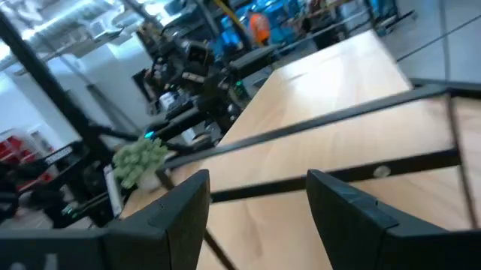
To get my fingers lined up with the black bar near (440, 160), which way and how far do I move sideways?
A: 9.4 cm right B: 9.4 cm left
A
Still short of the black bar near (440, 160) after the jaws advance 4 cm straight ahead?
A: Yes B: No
B
